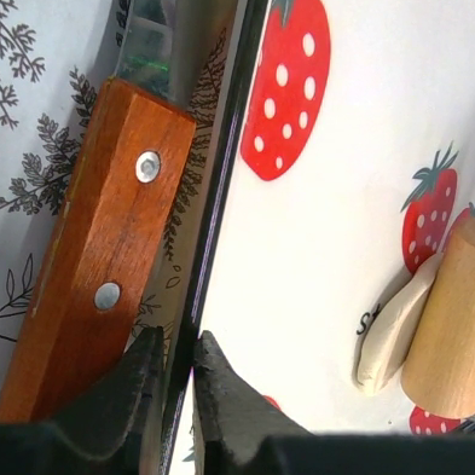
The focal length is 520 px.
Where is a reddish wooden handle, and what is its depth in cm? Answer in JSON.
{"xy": [106, 236], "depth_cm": 11.3}
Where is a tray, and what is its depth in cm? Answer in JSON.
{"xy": [449, 123], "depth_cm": 22.0}
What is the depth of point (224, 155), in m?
0.126
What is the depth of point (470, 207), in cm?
26.8
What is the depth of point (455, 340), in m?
0.242
